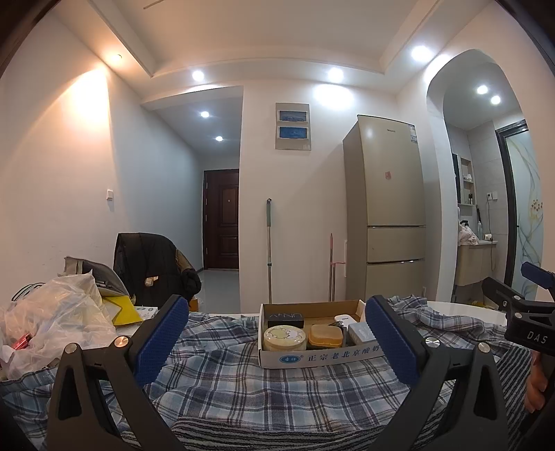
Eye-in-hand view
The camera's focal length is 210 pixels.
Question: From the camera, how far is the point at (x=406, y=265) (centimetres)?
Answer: 133.9cm

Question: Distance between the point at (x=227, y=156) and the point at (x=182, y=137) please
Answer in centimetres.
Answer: 132.5cm

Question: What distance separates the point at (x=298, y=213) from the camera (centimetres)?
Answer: 181.9cm

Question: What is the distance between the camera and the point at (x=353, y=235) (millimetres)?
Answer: 1640mm

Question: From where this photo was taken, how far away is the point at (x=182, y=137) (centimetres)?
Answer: 317.1cm

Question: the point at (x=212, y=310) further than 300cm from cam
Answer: No

